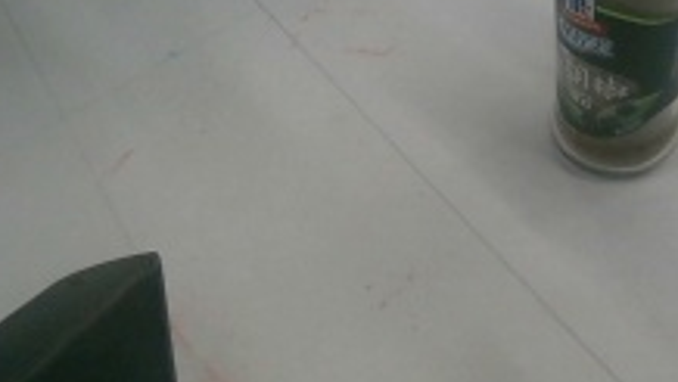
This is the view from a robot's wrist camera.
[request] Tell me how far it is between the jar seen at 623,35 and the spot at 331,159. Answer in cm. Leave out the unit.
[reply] 11.0
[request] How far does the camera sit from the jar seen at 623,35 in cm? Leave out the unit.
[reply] 15.8
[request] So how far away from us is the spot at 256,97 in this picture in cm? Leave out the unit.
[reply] 26.6
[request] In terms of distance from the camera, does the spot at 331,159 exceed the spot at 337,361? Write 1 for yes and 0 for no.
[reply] 1
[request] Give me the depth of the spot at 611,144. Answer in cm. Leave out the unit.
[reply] 19.0
